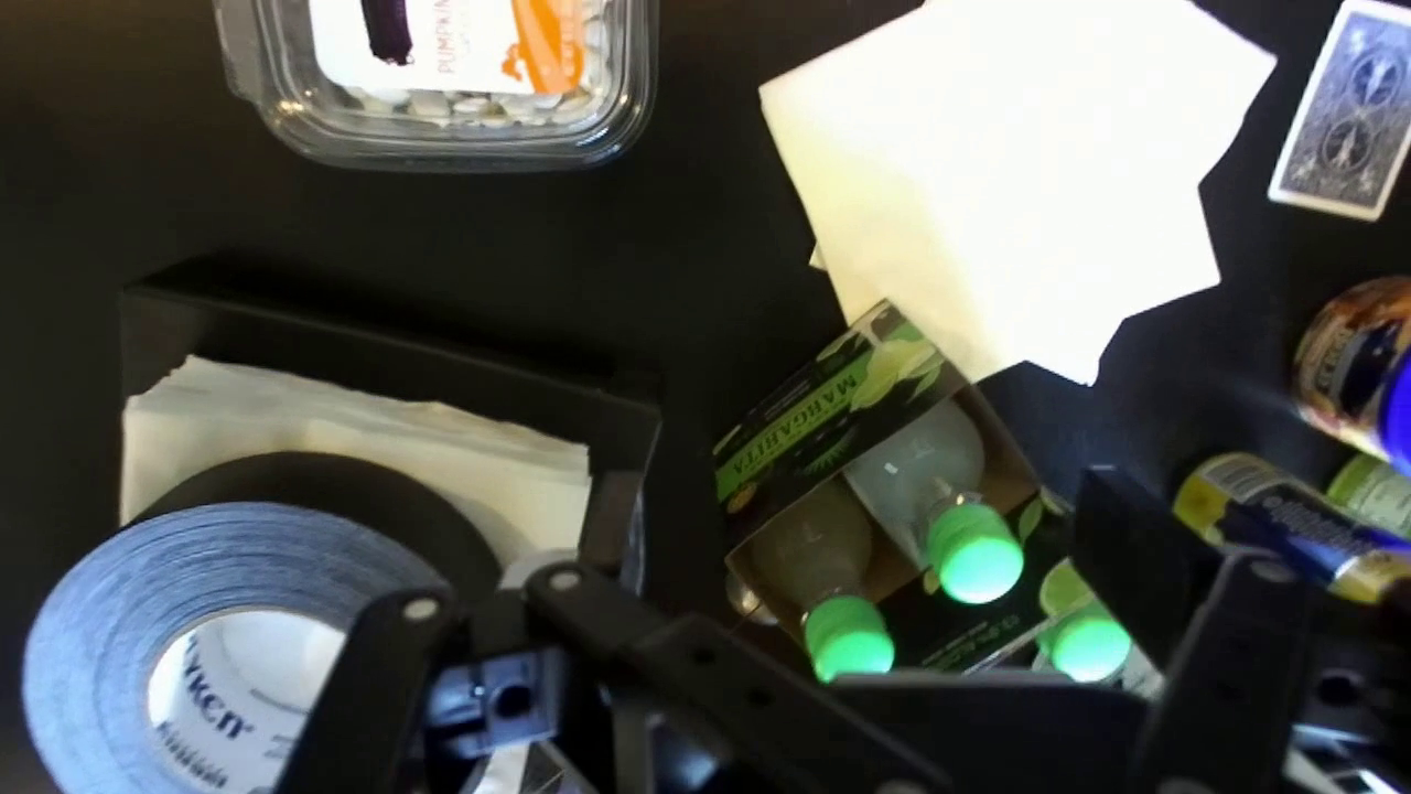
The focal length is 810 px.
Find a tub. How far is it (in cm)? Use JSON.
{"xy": [474, 146], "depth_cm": 30.4}
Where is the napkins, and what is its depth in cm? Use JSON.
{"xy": [1003, 178], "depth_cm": 37.9}
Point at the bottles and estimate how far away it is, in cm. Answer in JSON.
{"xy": [921, 452], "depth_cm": 29.8}
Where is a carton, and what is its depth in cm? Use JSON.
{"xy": [788, 435], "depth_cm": 34.5}
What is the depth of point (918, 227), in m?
0.38
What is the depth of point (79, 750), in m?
0.28
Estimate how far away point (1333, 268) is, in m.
0.41
